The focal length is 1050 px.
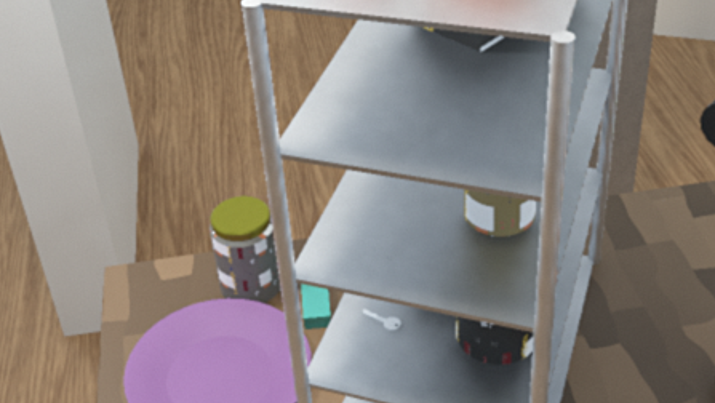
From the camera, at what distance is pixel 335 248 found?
1.06 meters

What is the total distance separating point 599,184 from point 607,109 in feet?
0.34

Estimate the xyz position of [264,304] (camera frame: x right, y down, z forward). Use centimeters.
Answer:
(-12.5, 13.8, 141.6)

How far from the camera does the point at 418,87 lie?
39.55 inches

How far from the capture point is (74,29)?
93.65 inches

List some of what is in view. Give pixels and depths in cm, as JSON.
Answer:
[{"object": "plate", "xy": [213, 371], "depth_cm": 135.5}, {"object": "jar", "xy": [245, 250], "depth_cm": 137.4}]

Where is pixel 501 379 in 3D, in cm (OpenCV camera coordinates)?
(15.0, 18.6, 112.1)

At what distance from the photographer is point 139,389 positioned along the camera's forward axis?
4.336 feet

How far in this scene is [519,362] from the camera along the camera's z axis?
113.9 centimetres

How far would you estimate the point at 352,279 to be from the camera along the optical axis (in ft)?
3.37

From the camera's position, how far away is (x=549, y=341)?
964 millimetres

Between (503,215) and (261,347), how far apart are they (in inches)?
18.55

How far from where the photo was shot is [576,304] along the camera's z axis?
55.56 inches

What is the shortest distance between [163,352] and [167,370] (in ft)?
0.09
